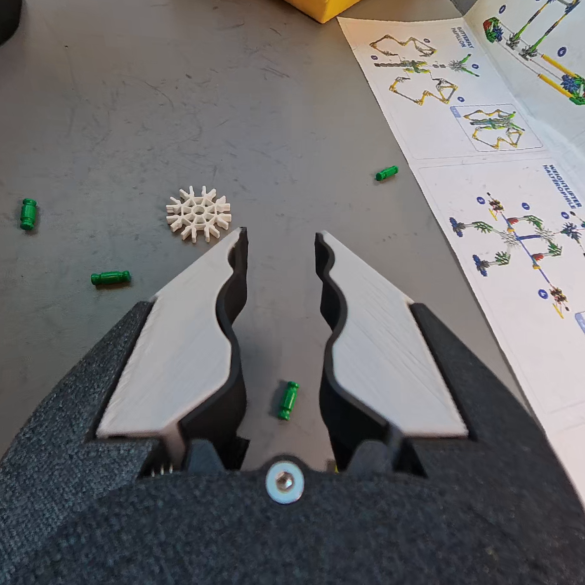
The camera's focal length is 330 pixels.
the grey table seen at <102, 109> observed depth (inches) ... 8.5
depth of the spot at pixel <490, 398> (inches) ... 2.8
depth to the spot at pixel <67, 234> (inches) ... 7.0
